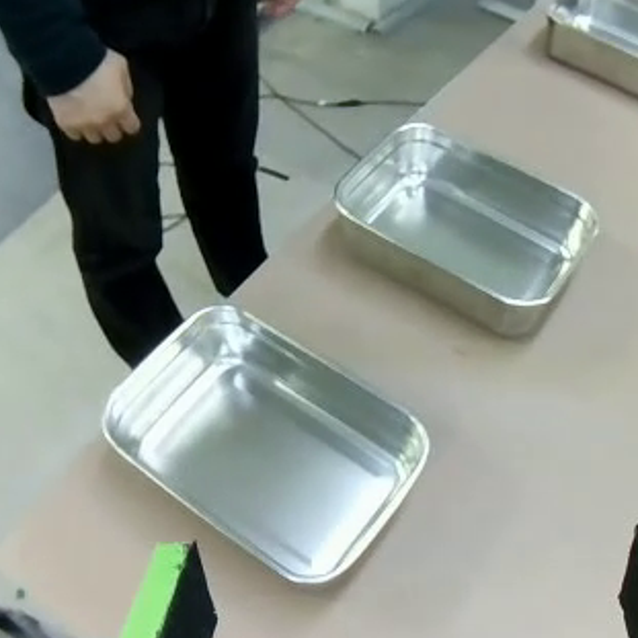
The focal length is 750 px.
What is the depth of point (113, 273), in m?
1.181
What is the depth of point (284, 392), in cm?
52.2
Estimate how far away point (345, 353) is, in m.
0.545
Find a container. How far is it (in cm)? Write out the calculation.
Pixel: (468, 230)
Endpoints: (356, 168), (566, 280)
Span in pixels = sqrt((566 - 356)^2 + (280 - 168)^2) = 238 px
Physical span ≈ 19.0 cm
Distance = focal length * physical span / span in pixels = 750 * 19.0 / 238 = 59.9 cm
